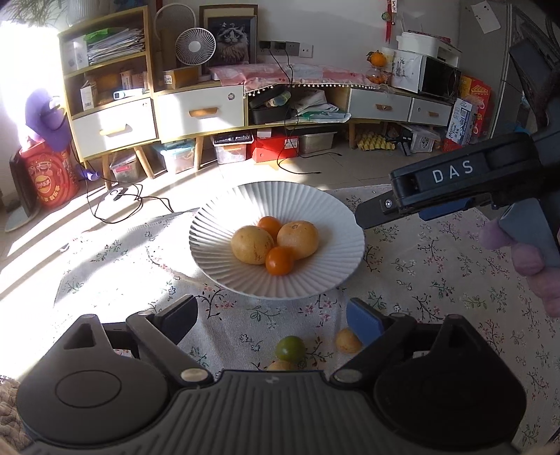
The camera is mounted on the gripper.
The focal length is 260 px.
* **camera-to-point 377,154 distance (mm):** 1348
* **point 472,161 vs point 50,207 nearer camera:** point 472,161
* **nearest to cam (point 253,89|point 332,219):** point 332,219
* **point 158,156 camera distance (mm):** 1086
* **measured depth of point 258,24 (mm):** 956
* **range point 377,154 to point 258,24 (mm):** 960
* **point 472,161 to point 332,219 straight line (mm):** 248
